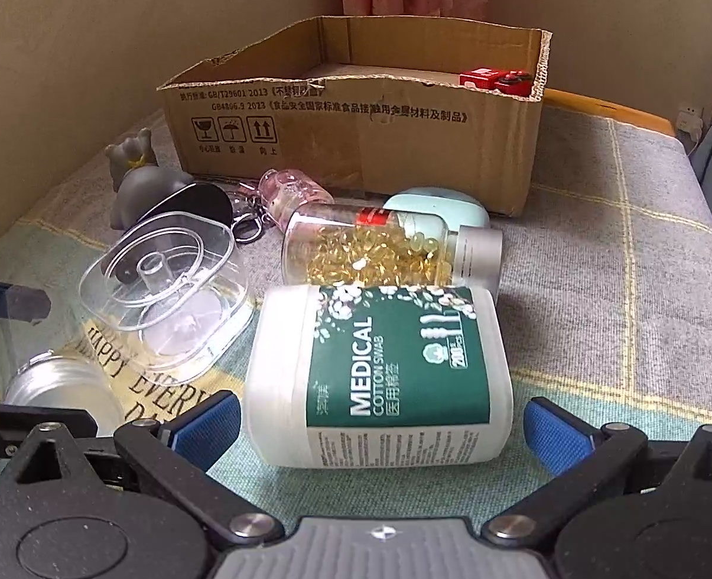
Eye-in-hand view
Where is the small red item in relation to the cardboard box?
The small red item is in the cardboard box, near its right side.
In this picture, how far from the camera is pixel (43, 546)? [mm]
42 millimetres.
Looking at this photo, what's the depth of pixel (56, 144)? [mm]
361 millimetres.
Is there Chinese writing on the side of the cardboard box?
Yes, there is Chinese writing printed on the side of the cardboard box.
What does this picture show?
A gripper with blue pads faces a container of cotton swabs on a cloth-covered surface, with a bottle of golden capsules, clear plastic items, a gray figurine and an open cardboard box behind it.
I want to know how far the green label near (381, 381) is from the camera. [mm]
130 millimetres.
